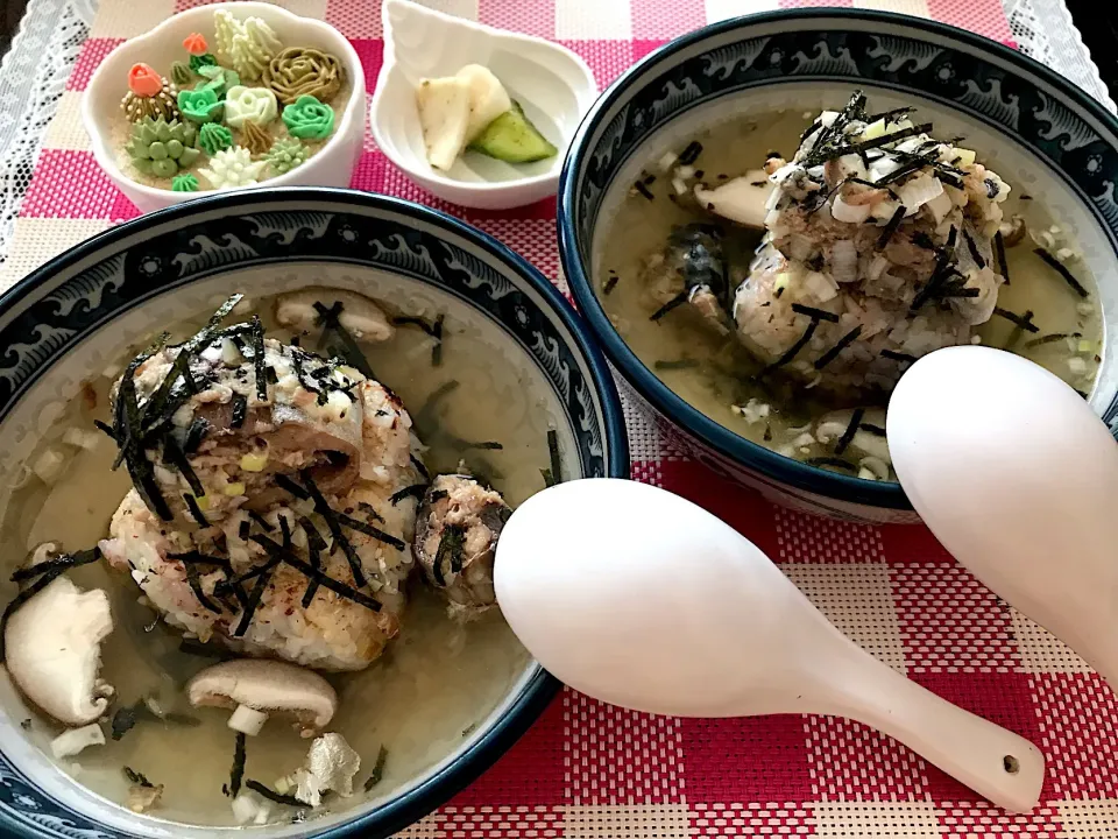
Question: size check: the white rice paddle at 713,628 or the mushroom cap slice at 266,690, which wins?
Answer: The white rice paddle

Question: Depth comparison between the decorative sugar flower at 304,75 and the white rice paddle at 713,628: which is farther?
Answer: The decorative sugar flower

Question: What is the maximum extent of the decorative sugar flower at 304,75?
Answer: 3 cm

